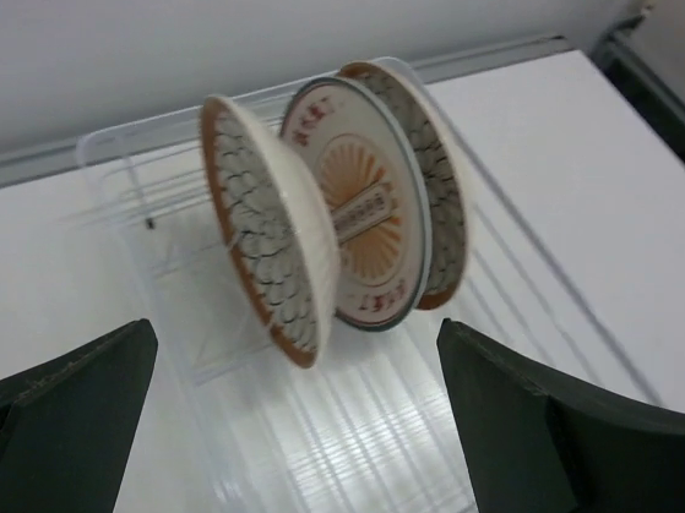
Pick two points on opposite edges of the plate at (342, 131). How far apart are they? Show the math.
True span ≈ 18.0 cm
Edge pixels: (326, 77), (402, 318)
Apparent span = √((402 - 326)² + (318 - 77)²) = 253 px
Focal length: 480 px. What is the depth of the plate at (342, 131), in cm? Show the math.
Distance = focal length × true span / apparent span = 480 × 18.0 / 253 = 34.2 cm
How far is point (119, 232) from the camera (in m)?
0.462
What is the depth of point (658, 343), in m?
0.491
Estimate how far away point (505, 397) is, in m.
0.100
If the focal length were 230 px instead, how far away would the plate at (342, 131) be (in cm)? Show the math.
Distance = focal length × true span / apparent span = 230 × 18.0 / 253 = 16.4 cm
